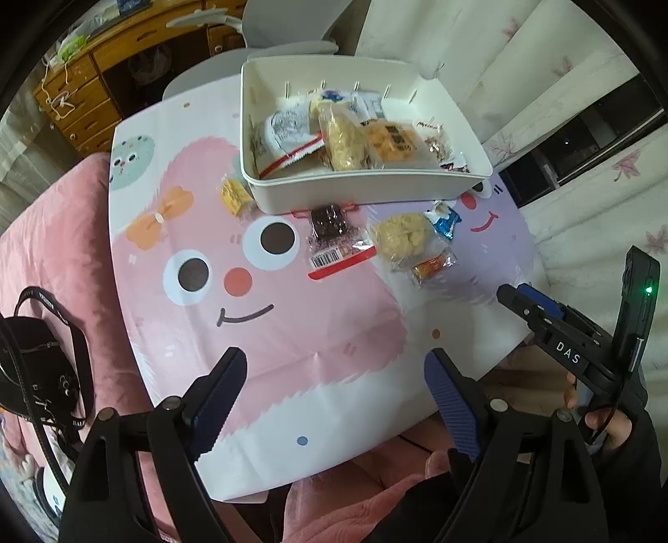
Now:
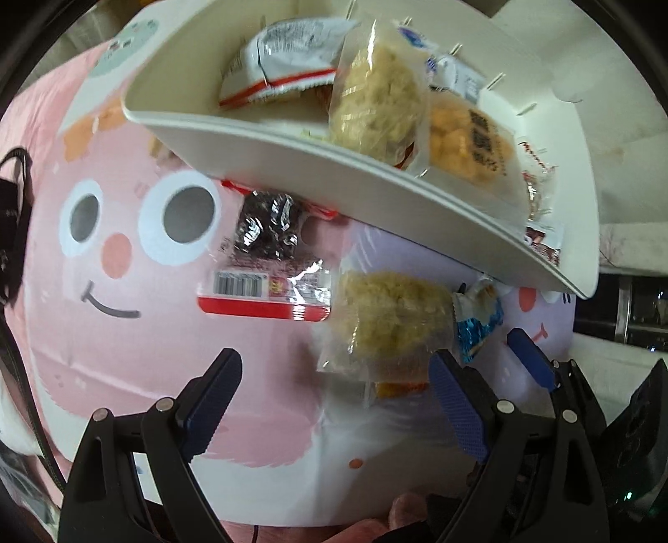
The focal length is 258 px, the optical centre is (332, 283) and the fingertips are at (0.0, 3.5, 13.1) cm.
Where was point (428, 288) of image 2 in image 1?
[412, 215]
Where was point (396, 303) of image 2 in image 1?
[401, 226]
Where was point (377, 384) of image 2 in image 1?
[415, 268]
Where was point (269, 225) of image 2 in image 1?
[329, 221]
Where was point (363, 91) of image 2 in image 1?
[341, 143]
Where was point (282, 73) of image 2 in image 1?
[294, 148]
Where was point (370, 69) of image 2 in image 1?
[339, 132]
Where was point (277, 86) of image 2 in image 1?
[293, 155]
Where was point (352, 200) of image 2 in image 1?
[358, 194]
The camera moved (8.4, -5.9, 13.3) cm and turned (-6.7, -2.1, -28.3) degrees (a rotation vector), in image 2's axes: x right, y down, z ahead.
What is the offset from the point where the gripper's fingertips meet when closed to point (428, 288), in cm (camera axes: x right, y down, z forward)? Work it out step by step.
Same point in image 1: (412, 215)
Lens distortion: small
With the camera's turn undone = (412, 215) rotated by (6.7, 2.1, 28.3) degrees = (456, 233)
Disparity in y = 233 - 288 = -55 px
Pixels from centre = 233 - 283 = -50 px
Depth = (focal length · move down - pixels from centre · move ahead) / disparity = (258 · (-5.9) - (-50) · 13.3) / (-55) = (-1522.2 - (-665)) / (-55) = -857.2 / (-55) = 15.6 cm
Right of the camera ≈ 6.1 cm
Down from the camera ≈ 0.3 cm
Offset = (right, down, depth) - fingertips = (6.1, 0.3, 15.6) - (0.0, 3.5, 13.1) = (6.1, -3.2, 2.5) cm
Between the fingers? no
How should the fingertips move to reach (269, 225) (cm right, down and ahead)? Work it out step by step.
Same point in image 1: (329, 221)
Lens distortion: small
With the camera's turn undone = (329, 221) rotated by (6.7, 2.1, 28.3) degrees = (377, 198)
Disparity in x = 377 - 269 = 108 px
Pixels from centre = 377 - 332 = 45 px
Depth = (focal length · move right - pixels from centre · move ahead) / disparity = (258 · 8.4 - 45 · 13.3) / 108 = (2167.2 - 598.5) / 108 = 1568.7 / 108 = 14.5 cm
Right of the camera ≈ -3.7 cm
Down from the camera ≈ -3.4 cm
Offset = (right, down, depth) - fingertips = (-3.7, -3.4, 14.5) - (0.0, 3.5, 13.1) = (-3.7, -6.9, 1.4) cm
Between the fingers? no
